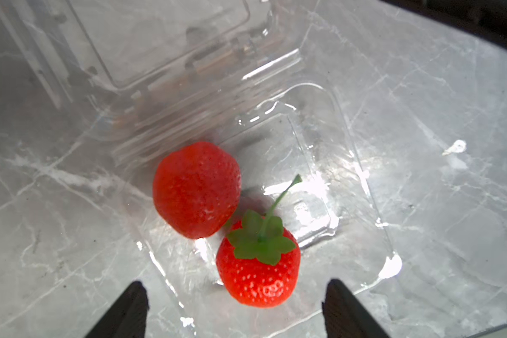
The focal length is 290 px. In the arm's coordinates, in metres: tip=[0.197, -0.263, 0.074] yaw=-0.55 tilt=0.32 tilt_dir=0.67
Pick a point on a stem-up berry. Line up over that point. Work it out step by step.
Stem-up berry: at (257, 268)
Spot straight below the gripper: (231, 242)
Error right in the picture ~ 0.011 m
Error up in the picture ~ -0.008 m
Picture right, in the arm's axes = (cos(yaw), sin(yaw)) = (cos(-0.55), sin(-0.55)) = (0.853, -0.523)
Picture up, in the arm's axes = (-sin(yaw), cos(yaw)) = (0.523, 0.853)
Move = error right * picture right + error up * picture up = 0.011 * (0.853, -0.523) + (-0.008) * (0.523, 0.853) = (0.005, -0.013) m
New position = tip + move = (0.197, -0.263) + (0.005, -0.013) = (0.202, -0.276) m
Distance to move = sqrt(0.005**2 + (-0.013)**2) = 0.014 m
Lined up before the move (within 0.02 m)? 0.014 < 0.02, so yes
